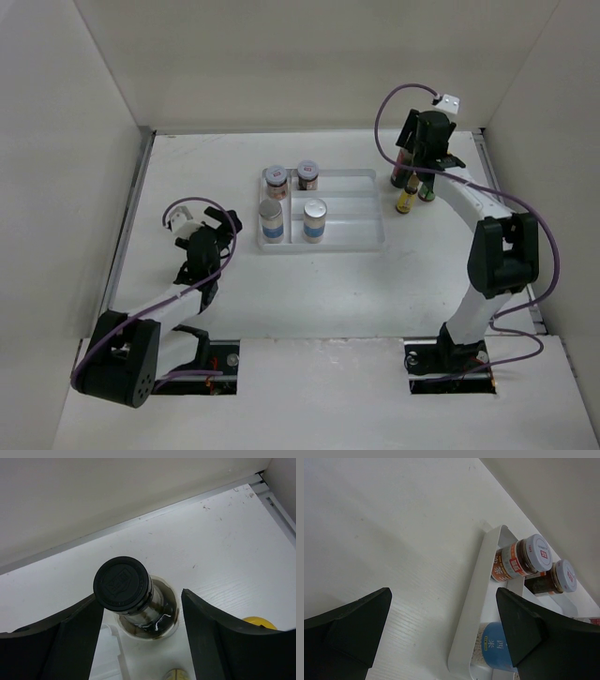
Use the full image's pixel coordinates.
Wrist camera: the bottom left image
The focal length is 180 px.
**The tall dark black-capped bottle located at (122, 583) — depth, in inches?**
3.7 in

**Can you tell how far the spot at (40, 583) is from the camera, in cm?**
39.1 cm

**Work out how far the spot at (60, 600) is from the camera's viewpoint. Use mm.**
370 mm

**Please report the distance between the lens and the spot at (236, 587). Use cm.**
32.8 cm

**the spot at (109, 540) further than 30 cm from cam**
yep

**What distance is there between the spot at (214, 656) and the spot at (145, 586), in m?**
0.044 m

